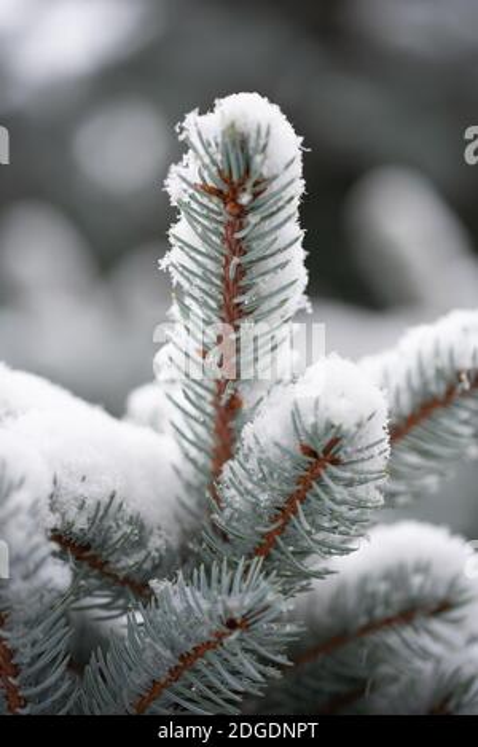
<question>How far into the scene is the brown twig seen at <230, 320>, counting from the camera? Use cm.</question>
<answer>37.4 centimetres</answer>
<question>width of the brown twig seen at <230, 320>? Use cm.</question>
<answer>0.6 centimetres</answer>
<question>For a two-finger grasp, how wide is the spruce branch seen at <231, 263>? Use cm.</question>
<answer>3.8 centimetres</answer>
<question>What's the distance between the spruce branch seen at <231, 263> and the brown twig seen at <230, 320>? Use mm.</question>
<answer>18 millimetres</answer>
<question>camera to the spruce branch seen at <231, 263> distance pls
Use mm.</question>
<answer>365 millimetres</answer>
